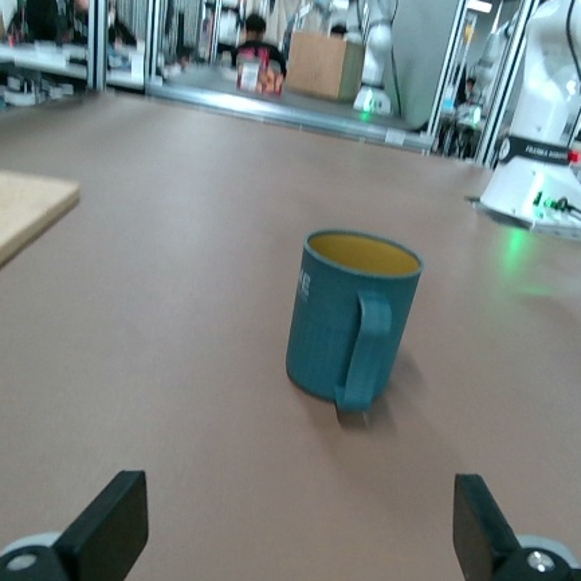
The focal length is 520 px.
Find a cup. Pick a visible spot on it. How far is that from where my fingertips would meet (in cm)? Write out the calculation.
Where the fingertips would meet: pixel (303, 483), depth: about 16.4 cm
Cup: pixel (352, 315), depth: about 31.2 cm
Forward = object depth - fingertip depth = 31.2 - 16.4 = 14.8 cm
Right of the fingertips: about 2.0 cm
Down from the fingertips: about -4.5 cm
Straight-line distance = sqrt(forward^2 + right^2 + down^2) = sqrt(14.8^2 + 2.0^2 + (-4.5)^2) = 15.6 cm
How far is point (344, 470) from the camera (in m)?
0.287
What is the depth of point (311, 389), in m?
0.343
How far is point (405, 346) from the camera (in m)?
0.434
